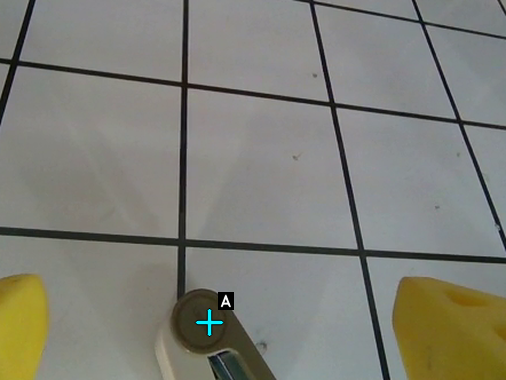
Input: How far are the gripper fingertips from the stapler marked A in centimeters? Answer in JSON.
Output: {"answer_cm": 9.8}
